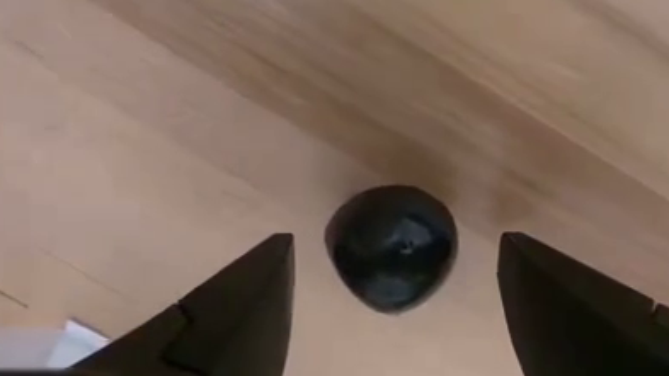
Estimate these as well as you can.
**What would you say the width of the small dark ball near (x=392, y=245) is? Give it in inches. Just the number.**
1.0

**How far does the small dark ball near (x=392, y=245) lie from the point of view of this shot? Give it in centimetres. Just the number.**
10.9

